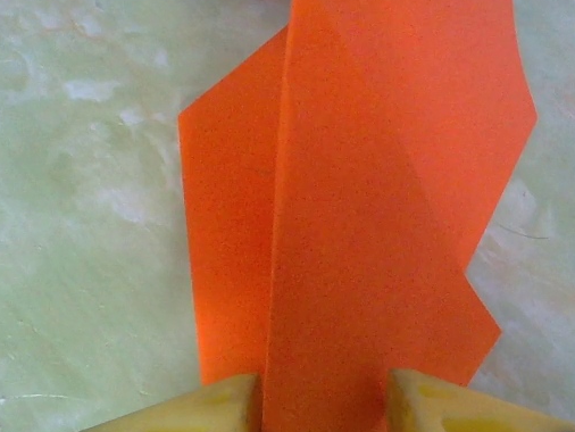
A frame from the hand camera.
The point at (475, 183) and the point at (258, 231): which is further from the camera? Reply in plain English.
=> It would be the point at (475, 183).
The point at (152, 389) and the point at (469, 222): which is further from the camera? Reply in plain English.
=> It would be the point at (469, 222).
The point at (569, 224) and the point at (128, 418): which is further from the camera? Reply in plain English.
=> It would be the point at (569, 224).
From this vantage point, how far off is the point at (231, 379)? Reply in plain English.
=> 0.087 m, roughly.
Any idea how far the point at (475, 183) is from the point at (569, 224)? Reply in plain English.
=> About 0.045 m, straight-line.
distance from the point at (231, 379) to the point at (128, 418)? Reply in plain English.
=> ~0.020 m
